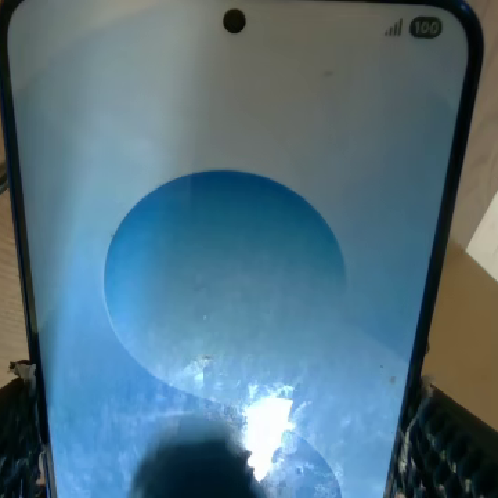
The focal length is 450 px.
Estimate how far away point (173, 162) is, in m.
0.07
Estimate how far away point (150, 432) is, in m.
0.09
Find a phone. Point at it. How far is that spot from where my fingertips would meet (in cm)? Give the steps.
Where the fingertips would meet: pixel (224, 408), depth ~ 9.5 cm
Phone: pixel (235, 132), depth ~ 7.3 cm
Forward = object depth - fingertip depth = 7.3 - 9.5 = -2.2 cm
Right of the fingertips ~ 0.2 cm
Down from the fingertips ~ -5.3 cm
Straight-line distance = sqrt(forward**2 + right**2 + down**2) = sqrt((-2.2)**2 + 0.2**2 + (-5.3)**2) = 5.7 cm
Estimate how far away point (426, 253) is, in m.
0.08
